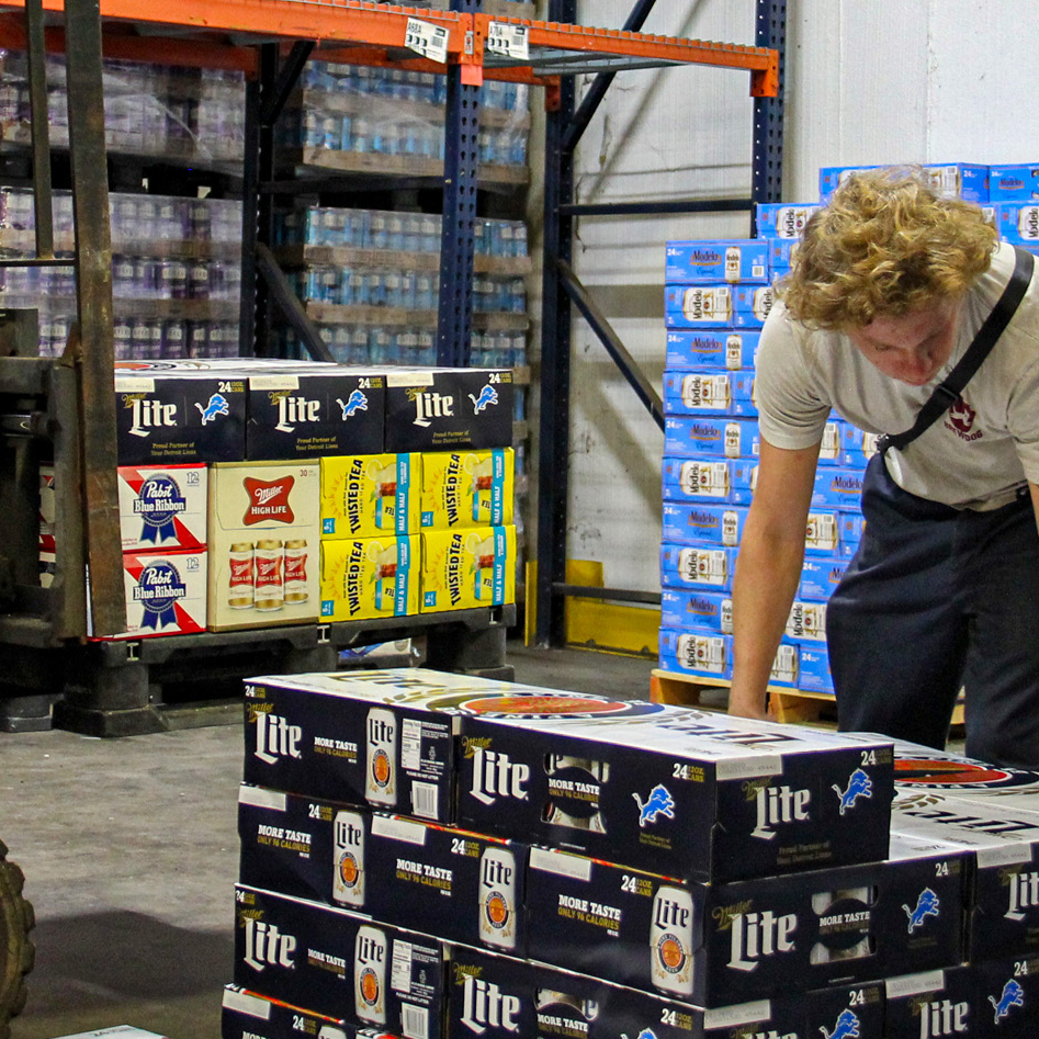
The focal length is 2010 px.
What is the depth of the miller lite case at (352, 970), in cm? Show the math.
Edge pixels: (235, 933), (445, 992)
Physical size ≈ 36.2 cm
Apparent size = √((445 - 235)² + (992 - 933)²) = 218 px
Distance = focal length · physical size / apparent size = 2010 · 36.2 / 218 = 333.8 cm
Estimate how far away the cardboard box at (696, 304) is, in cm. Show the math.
Edge pixels: (665, 306), (734, 306)
Physical size ≈ 30.1 cm
Apparent size = 734 - 665 = 69 px
Distance = focal length · physical size / apparent size = 2010 · 30.1 / 69 = 876.8 cm
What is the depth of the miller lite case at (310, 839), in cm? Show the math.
Edge pixels: (241, 847), (364, 847)
Physical size ≈ 21.1 cm
Apparent size = 364 - 241 = 123 px
Distance = focal length · physical size / apparent size = 2010 · 21.1 / 123 = 344.8 cm
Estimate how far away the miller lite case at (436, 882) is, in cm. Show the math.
Edge pixels: (367, 863), (523, 900)
Physical size ≈ 25.0 cm
Apparent size = √((523 - 367)² + (900 - 863)²) = 160 px
Distance = focal length · physical size / apparent size = 2010 · 25.0 / 160 = 314.1 cm
